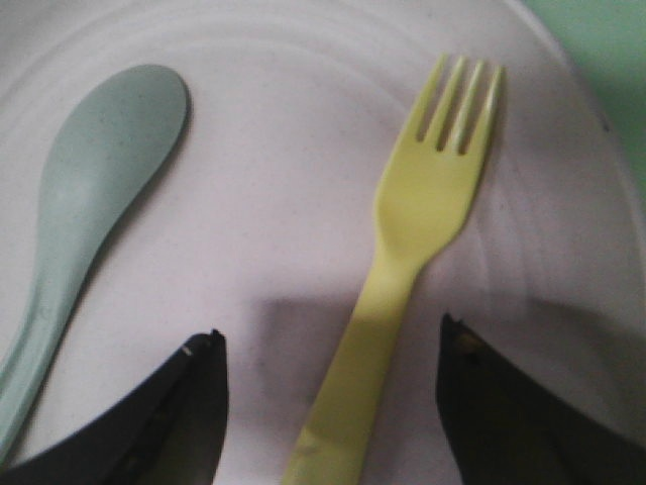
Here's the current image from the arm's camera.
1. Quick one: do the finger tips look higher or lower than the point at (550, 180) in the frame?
Lower.
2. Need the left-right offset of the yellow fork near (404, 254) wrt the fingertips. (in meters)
0.020 meters to the right.
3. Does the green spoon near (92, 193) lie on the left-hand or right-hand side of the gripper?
Left.
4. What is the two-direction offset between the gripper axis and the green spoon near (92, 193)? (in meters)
0.071 meters to the left, then 0.029 meters up.
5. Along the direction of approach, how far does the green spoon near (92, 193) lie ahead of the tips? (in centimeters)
4.4 centimeters.
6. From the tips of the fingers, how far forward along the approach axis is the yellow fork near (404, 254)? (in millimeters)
29 millimeters.
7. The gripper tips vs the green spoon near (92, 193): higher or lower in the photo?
Lower.
